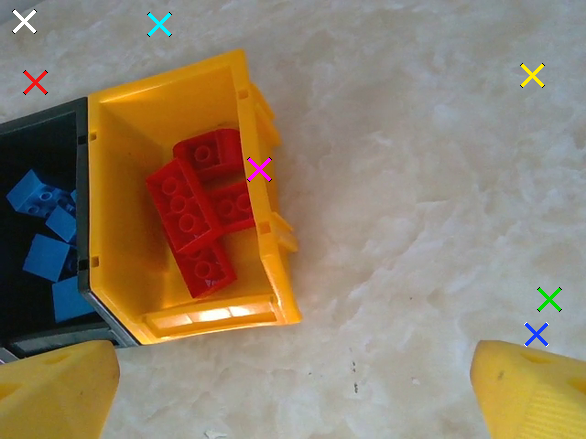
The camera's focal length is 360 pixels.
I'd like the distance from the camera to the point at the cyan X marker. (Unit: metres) 0.360 metres
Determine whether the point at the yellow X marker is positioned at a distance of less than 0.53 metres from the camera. yep
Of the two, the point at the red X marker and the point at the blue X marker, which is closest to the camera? the point at the blue X marker
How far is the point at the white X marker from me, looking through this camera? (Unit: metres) 0.409 metres
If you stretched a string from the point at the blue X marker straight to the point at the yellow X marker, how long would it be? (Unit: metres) 0.186 metres
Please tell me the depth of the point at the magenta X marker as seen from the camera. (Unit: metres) 0.217 metres
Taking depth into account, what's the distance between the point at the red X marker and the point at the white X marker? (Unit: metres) 0.087 metres
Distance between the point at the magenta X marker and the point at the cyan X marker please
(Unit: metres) 0.249 metres
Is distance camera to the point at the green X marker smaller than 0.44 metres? yep
